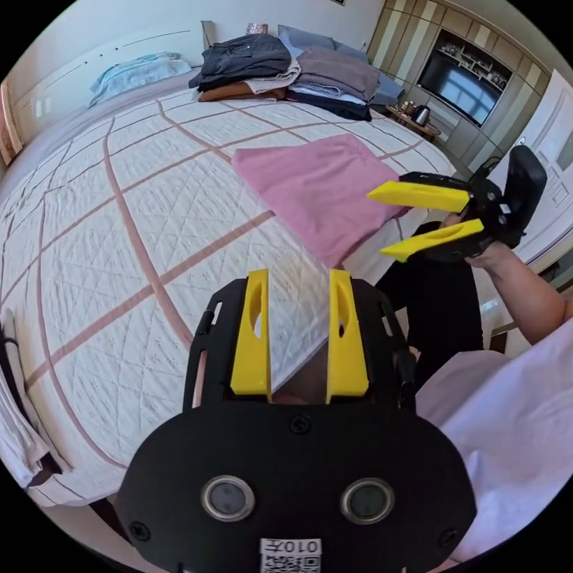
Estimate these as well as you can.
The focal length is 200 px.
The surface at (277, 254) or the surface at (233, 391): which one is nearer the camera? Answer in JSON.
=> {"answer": "surface at (233, 391)"}
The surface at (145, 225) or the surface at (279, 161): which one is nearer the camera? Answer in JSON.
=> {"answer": "surface at (145, 225)"}
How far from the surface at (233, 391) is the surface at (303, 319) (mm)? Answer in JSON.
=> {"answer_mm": 177}
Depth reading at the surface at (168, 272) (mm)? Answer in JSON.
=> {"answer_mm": 201}
